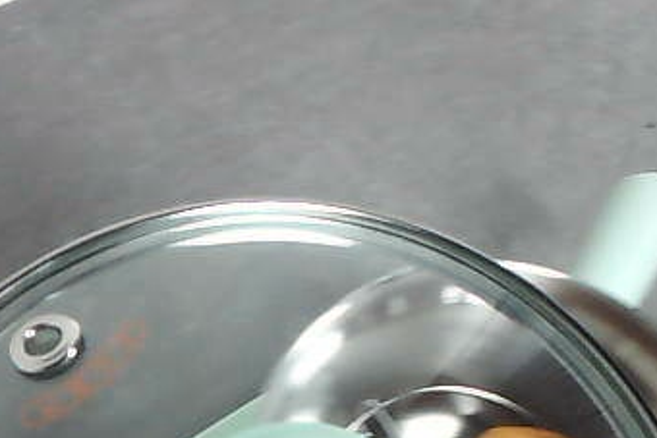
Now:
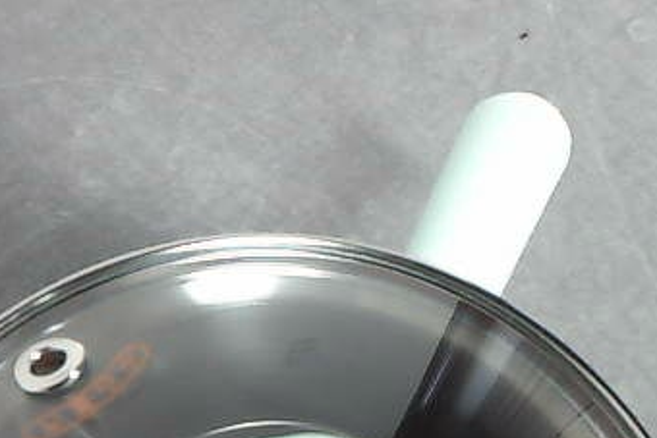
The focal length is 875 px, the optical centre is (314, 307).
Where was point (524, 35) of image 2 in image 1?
[651, 125]
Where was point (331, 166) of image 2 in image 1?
[490, 211]
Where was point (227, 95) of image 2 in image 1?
[414, 148]
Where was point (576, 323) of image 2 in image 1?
out of view
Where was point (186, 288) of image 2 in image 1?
moved
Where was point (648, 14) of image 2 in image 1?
out of view
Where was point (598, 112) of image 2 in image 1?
out of view
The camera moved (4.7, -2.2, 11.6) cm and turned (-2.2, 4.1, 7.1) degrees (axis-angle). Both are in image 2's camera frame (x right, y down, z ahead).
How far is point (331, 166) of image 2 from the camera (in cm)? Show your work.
Same point in image 1: (490, 211)
Lens distortion: small
Corrected for the turn = (490, 211) rotated by (2.2, -4.1, -7.1) degrees = (411, 161)
Disparity in x = 411 - 331 = 80 px
Pixels from centre = 411 - 314 = 97 px
Depth = (focal length * move right - pixels from centre * move ahead) / disparity = (875 * 4.7 - 97 * 11.6) / 80 = (4112.5 - 1125.2) / 80 = 2987.3 / 80 = 37.3 cm
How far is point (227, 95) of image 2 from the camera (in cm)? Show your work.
Same point in image 1: (414, 148)
Lens distortion: small
Corrected for the turn = (414, 148) rotated by (2.2, -4.1, -7.1) degrees = (329, 107)
Disparity in x = 329 - 227 = 102 px
Pixels from centre = 329 - 314 = 15 px
Depth = (focal length * move right - pixels from centre * move ahead) / disparity = (875 * 4.7 - 15 * 11.6) / 102 = (4112.5 - 174) / 102 = 3938.5 / 102 = 38.6 cm
